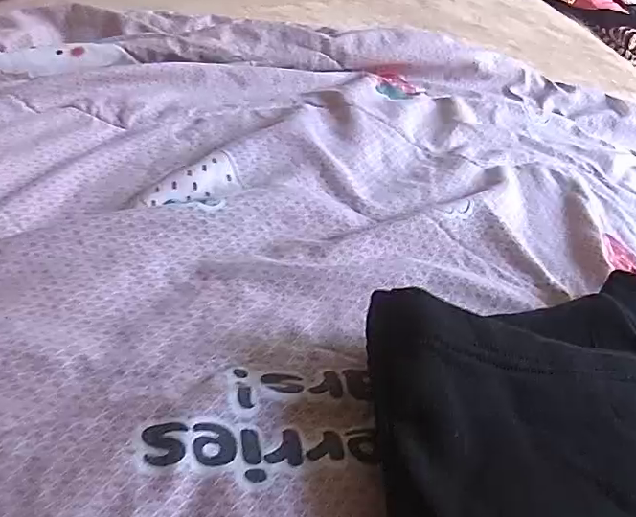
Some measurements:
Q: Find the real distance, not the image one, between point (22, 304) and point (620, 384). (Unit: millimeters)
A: 274
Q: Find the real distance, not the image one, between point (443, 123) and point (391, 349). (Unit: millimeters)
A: 315
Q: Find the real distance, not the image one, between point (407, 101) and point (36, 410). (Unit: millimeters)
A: 405
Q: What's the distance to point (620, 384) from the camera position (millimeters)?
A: 251
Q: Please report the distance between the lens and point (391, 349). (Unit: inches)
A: 8.7
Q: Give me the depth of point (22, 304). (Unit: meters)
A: 0.229
